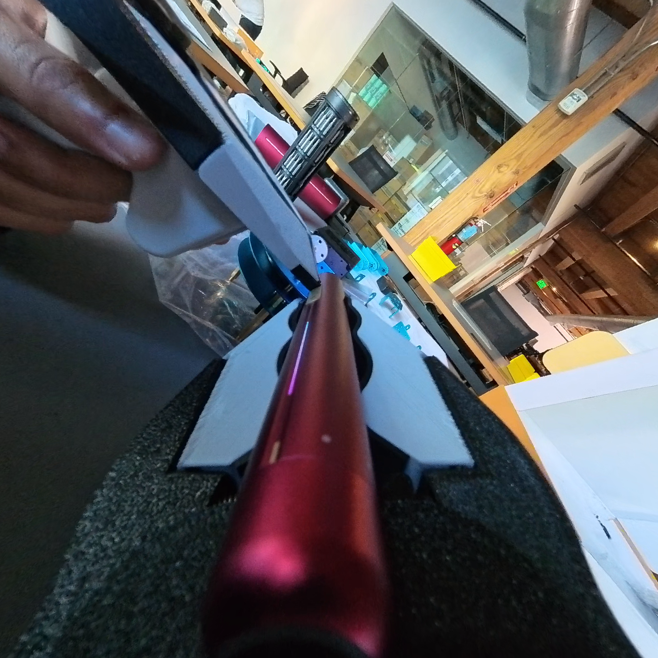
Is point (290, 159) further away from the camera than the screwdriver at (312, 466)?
Yes.
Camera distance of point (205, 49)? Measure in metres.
Roughly 0.848 m.
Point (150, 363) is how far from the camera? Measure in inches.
Roughly 6.4 in.
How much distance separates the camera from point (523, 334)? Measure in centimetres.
Roughly 185.9 cm.
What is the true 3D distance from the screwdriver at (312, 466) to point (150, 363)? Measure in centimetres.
Roughly 15.3 cm.
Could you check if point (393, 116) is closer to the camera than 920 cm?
Yes.
